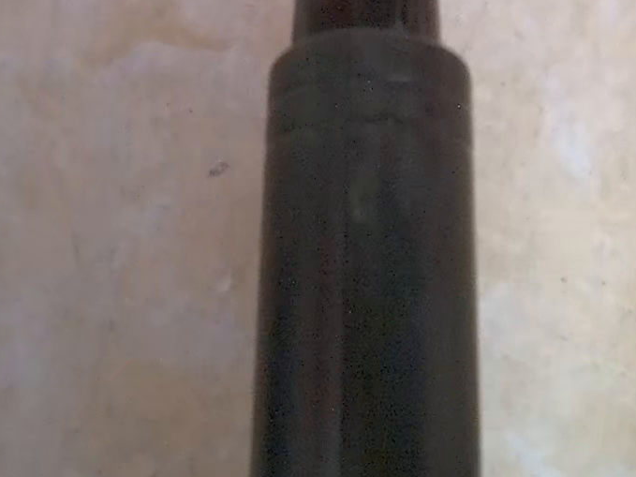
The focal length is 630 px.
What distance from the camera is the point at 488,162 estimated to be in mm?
137

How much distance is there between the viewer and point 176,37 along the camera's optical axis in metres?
0.126

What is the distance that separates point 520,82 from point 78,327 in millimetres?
104

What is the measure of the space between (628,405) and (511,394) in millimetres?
29

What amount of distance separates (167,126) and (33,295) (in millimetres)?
38

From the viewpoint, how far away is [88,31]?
0.123 m

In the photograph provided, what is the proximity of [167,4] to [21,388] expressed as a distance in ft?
0.239

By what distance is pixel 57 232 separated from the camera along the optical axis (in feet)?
0.395

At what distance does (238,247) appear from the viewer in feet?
0.413

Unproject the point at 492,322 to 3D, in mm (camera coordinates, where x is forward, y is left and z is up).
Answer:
(134, -38, -17)

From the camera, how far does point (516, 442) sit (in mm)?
134

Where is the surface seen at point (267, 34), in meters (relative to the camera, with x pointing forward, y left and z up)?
(0.130, 0.010, 0.039)

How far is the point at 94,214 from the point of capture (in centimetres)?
12.2

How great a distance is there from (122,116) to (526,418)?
10.2 cm

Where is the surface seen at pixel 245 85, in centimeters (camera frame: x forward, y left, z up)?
(12.8, 1.4, 2.9)

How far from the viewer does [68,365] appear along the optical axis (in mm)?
119

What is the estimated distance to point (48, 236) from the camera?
0.120 meters
